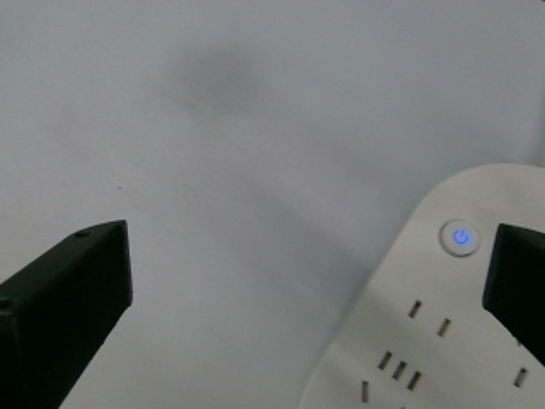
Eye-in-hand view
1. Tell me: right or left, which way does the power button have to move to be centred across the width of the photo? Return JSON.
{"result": "left"}
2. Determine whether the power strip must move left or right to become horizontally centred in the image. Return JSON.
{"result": "left"}
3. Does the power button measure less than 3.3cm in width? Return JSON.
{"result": true}
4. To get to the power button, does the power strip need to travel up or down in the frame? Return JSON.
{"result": "up"}
